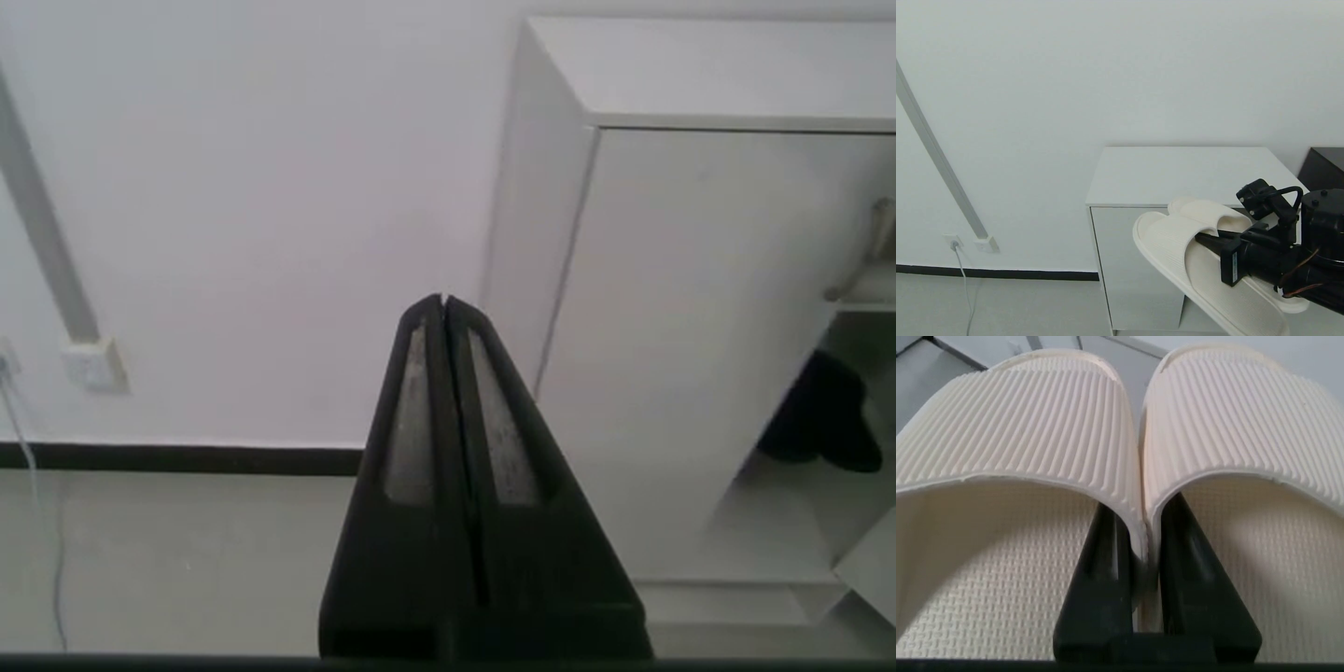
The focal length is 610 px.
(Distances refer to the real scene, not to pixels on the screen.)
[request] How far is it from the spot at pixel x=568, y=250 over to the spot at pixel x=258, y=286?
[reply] ~438 mm.
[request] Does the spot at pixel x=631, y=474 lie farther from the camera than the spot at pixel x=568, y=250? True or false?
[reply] True.
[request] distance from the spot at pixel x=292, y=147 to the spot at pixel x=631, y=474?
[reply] ~469 mm.
